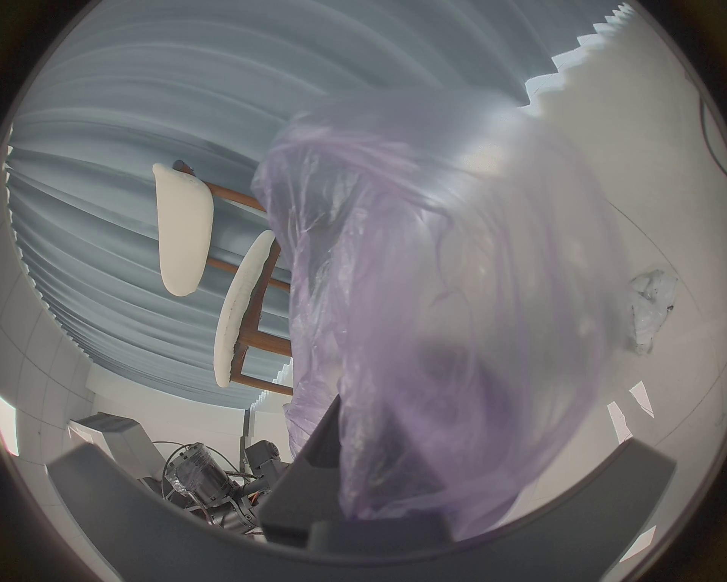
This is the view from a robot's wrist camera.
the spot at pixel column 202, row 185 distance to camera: 0.348m.
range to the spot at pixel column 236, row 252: 0.650m.
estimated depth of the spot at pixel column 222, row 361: 0.275m.
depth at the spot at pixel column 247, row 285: 0.294m.
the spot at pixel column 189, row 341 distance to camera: 0.969m.
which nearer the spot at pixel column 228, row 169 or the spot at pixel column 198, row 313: The spot at pixel column 228, row 169.
